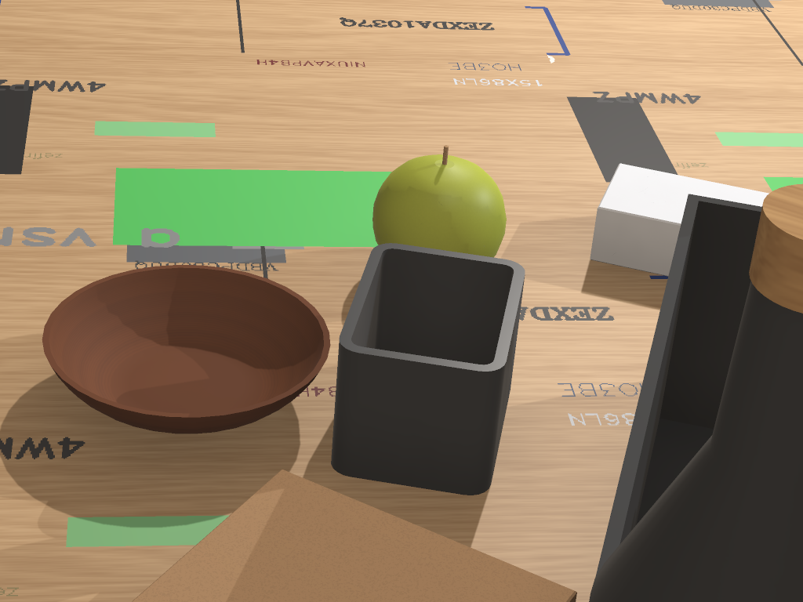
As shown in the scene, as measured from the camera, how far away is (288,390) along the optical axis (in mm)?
799

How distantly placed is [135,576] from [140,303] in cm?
18.7

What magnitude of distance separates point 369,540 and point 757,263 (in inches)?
13.61

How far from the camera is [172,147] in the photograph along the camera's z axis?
1067 mm

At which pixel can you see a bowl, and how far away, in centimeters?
(186, 347), 87.2 centimeters

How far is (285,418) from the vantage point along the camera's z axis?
2.734 feet

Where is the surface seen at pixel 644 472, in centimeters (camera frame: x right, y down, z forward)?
(10.0, 7.1, 73.7)

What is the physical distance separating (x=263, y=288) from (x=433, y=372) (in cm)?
14.7

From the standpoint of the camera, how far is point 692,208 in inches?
30.92

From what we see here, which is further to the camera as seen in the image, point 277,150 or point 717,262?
point 277,150

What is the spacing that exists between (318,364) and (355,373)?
0.05 meters

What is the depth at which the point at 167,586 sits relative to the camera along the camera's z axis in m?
0.68

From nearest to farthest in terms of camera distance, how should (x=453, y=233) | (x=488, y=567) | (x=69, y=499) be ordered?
1. (x=488, y=567)
2. (x=69, y=499)
3. (x=453, y=233)

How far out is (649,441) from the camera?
0.73m

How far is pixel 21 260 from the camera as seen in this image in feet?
3.08

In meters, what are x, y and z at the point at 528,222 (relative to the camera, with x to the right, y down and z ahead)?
(0.073, -0.045, 1.019)

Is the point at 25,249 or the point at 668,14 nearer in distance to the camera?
the point at 25,249

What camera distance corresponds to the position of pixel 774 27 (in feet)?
4.29
